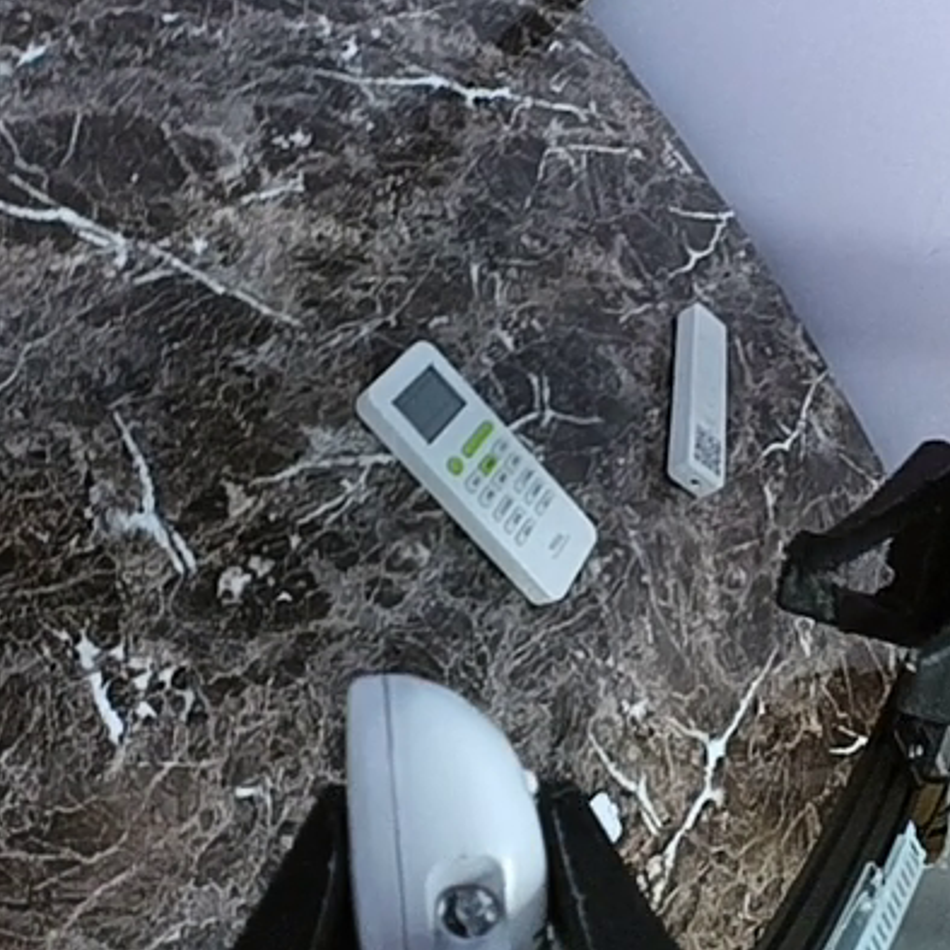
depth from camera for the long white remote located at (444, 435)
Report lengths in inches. Approximately 15.5 in.
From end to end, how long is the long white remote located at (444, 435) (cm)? Approximately 13.7 cm.
